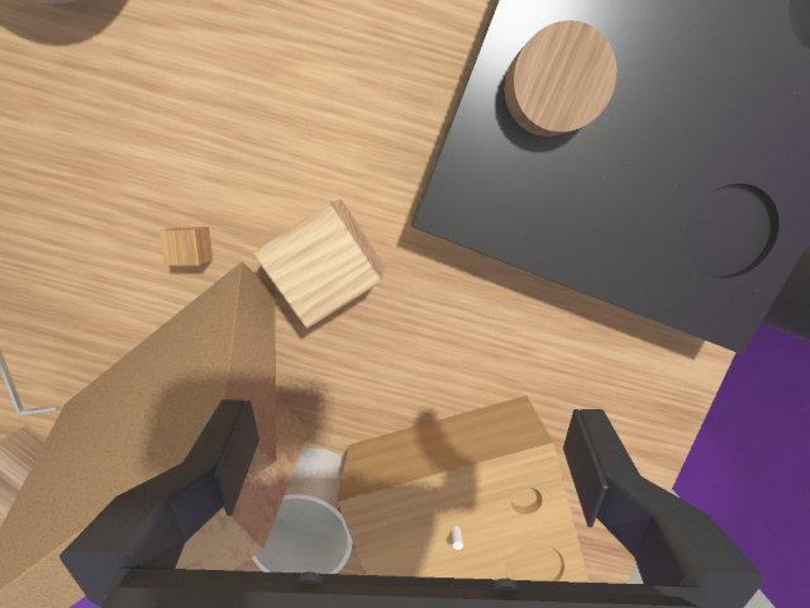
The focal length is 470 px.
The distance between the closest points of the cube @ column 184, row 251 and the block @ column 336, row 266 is 4 centimetres.
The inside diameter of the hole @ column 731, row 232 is 5 centimetres.
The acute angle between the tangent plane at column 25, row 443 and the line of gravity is 0 degrees.
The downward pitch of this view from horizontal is 76 degrees.
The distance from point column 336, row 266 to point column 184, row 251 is 9 centimetres.
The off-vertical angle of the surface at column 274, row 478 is 0 degrees.
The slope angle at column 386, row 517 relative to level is 0 degrees.
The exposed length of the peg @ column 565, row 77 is 2 centimetres.
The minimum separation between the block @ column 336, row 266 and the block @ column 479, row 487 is 9 centimetres.
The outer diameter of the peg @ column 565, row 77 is 4 centimetres.
